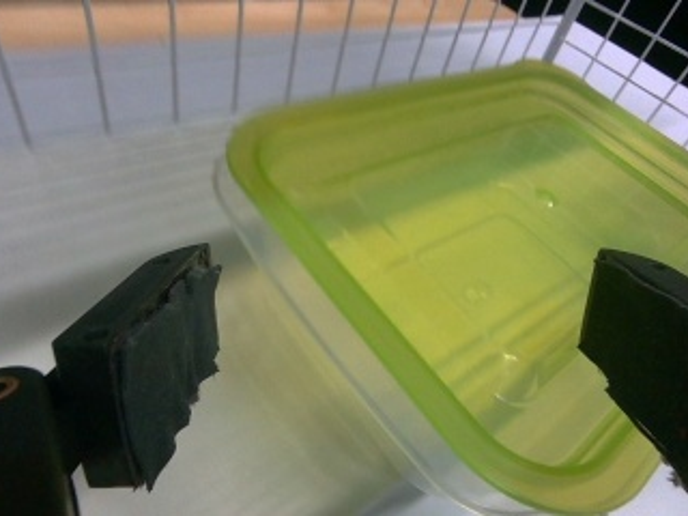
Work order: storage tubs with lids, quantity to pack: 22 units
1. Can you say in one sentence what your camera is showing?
A clear plastic container with a translucent green lid sits tilted between two dark gripper fingers, with a wire mesh behind it.
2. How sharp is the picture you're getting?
Somewhat soft and blurry
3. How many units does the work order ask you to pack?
22 units
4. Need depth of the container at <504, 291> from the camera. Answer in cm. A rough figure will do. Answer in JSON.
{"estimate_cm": 17}
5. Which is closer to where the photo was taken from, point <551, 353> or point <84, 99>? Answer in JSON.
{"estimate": "point <551, 353>"}
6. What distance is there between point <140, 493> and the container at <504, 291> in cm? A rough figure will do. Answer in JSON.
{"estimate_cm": 13}
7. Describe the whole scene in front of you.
A clear plastic food container with a yellow-green lid lies at an angle on a pale surface, between the two black, ragged-edged pads of the gripper. Thin wire bars run behind it like the side of a basket. Beyond the wires are a white area, a tan strip and a dark patch in the upper right corner.
